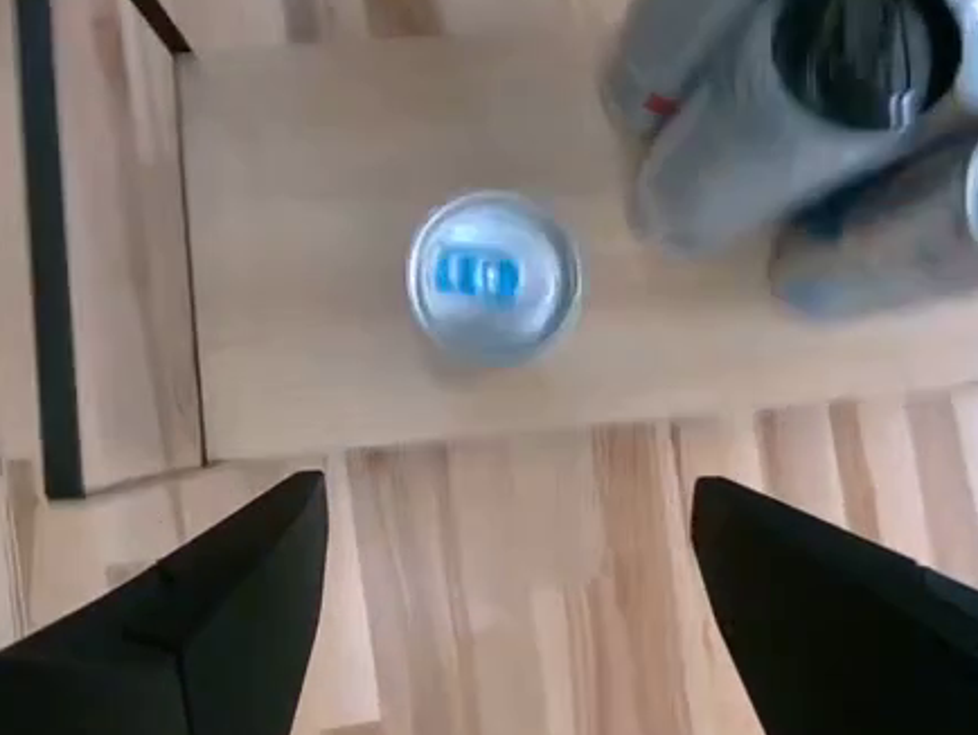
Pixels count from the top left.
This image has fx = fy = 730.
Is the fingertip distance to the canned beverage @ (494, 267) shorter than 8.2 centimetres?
No
